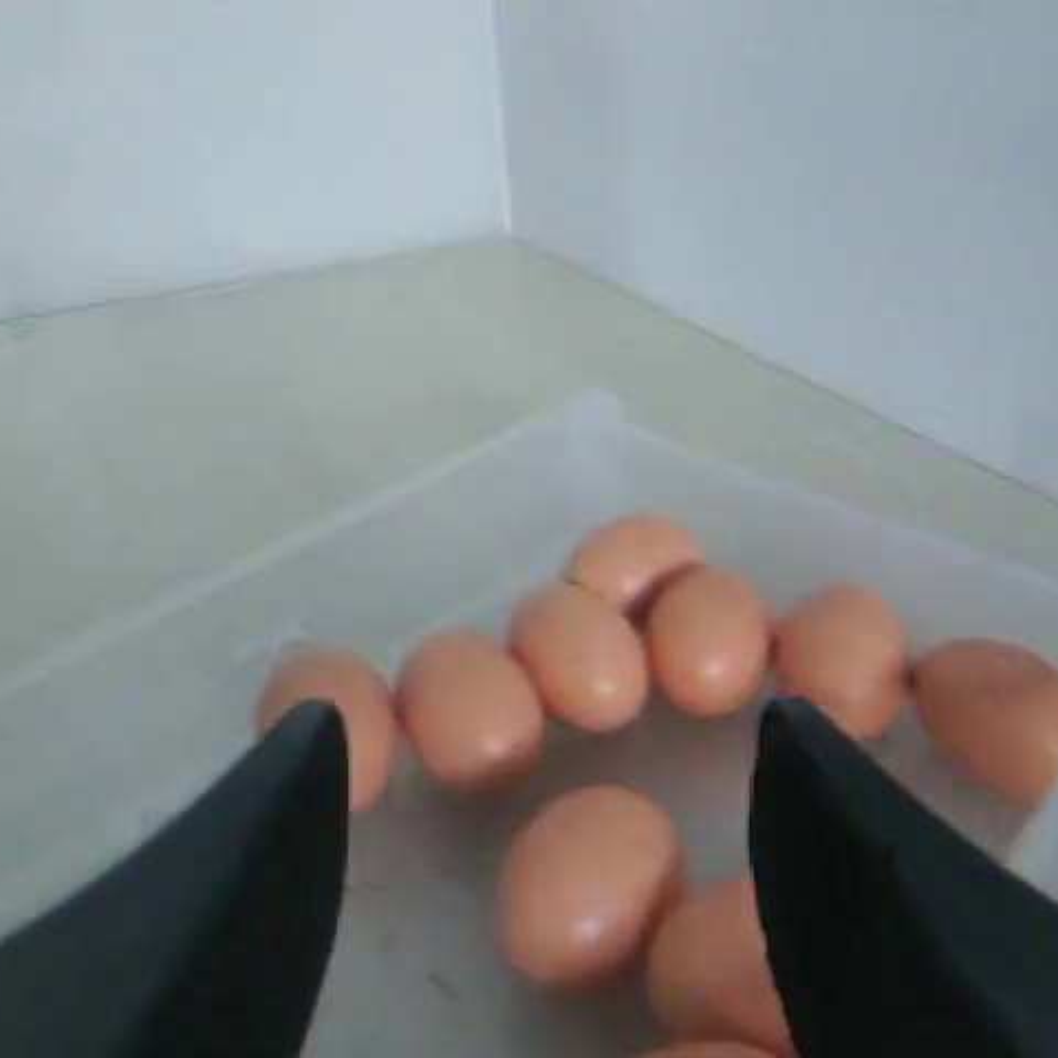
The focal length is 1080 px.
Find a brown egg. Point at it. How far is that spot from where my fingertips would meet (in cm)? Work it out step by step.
Where the fingertips would meet: at (556, 770), depth ≈ 12.0 cm
Brown egg: at (591, 876), depth ≈ 26.8 cm
Ahead = object depth - fingertip depth = 26.8 - 12.0 = 14.8 cm
Right of the fingertips ≈ 0.8 cm
Down from the fingertips ≈ 6.5 cm
Distance = √(ahead² + right² + down²) = √(14.8² + 0.8² + 6.5²) = 16.2 cm
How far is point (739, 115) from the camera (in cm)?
64.1
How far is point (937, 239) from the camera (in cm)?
53.5
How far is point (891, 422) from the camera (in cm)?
60.2
